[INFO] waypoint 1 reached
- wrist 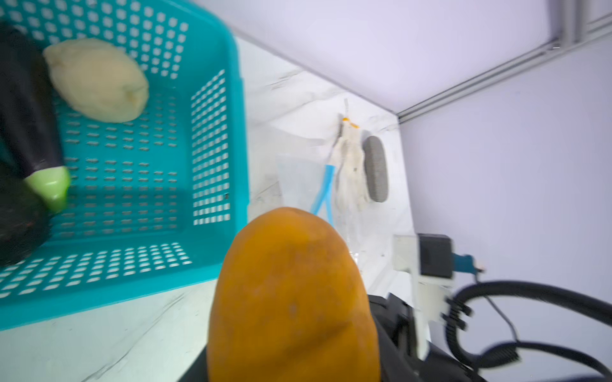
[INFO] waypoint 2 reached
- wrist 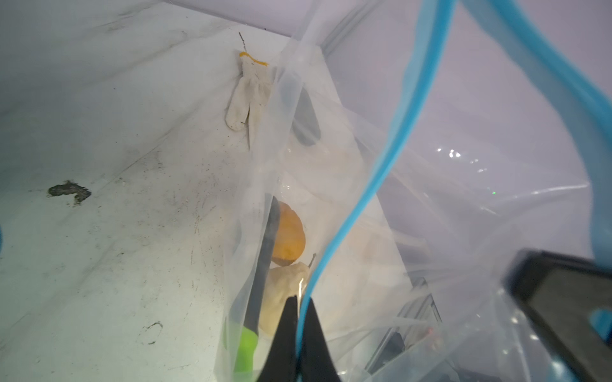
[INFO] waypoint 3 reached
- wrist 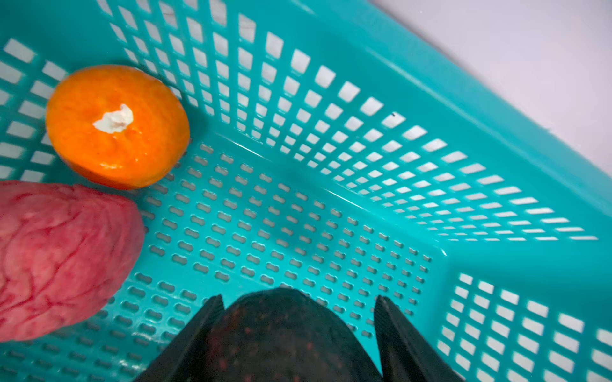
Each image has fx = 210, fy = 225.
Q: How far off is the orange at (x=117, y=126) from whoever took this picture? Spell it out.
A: one hundred seven millimetres
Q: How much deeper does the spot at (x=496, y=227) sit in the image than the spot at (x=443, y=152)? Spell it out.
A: thirty-seven millimetres
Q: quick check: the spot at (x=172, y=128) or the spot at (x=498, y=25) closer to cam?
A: the spot at (x=172, y=128)
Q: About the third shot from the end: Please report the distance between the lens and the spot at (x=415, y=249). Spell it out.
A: one hundred eighty-four millimetres
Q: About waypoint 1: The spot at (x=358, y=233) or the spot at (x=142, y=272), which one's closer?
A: the spot at (x=142, y=272)
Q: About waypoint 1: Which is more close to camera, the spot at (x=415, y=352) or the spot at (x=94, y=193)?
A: the spot at (x=415, y=352)
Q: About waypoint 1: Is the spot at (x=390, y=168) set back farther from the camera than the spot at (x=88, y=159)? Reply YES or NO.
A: YES
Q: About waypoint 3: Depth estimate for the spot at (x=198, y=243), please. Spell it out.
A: one hundred fifty millimetres
